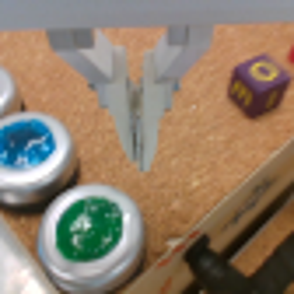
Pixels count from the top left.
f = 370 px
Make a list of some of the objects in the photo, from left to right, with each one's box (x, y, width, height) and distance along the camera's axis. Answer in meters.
- green silver round tin: [38, 186, 106, 108], 0.223 m
- black plastic part: [186, 238, 70, 56], 0.320 m
- purple letter cube: [228, 56, 62, 63], 0.307 m

